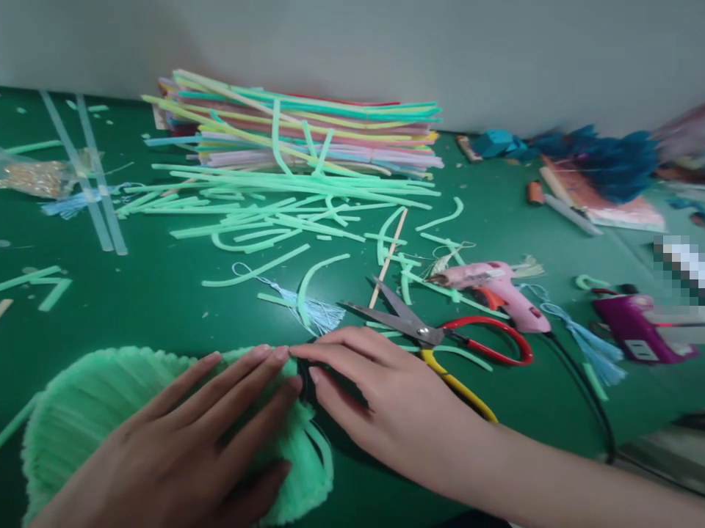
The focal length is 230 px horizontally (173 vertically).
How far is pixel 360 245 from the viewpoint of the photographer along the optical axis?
277mm

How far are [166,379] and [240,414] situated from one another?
2.54 inches

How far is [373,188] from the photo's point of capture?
0.318 metres

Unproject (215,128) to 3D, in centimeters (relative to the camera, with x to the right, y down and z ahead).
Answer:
(-13.5, -17.8, 21.3)

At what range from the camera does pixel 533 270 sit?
36.6cm

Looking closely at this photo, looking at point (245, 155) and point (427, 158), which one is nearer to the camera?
point (245, 155)

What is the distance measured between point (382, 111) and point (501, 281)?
11.94 inches

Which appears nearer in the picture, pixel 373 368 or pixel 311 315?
pixel 373 368

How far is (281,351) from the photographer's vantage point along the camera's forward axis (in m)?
0.184

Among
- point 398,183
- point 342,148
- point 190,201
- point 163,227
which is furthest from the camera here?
point 398,183

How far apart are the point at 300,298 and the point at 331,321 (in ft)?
0.135

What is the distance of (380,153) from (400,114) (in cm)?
5.8

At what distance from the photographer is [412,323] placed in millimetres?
244

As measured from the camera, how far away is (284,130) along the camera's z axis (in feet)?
0.849

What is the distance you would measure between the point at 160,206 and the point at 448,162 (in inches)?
17.33

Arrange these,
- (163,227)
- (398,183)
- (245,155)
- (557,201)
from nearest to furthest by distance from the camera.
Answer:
(163,227)
(245,155)
(398,183)
(557,201)

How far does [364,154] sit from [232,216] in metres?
0.198

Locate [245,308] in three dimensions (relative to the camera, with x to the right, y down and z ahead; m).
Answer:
(-0.096, 0.053, 0.196)

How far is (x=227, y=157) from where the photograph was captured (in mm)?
231

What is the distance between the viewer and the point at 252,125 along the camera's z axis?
233mm

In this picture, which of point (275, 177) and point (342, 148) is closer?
point (275, 177)

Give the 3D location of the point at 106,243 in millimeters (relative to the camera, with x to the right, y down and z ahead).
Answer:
(-216, -25, 169)

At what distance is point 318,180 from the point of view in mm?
277
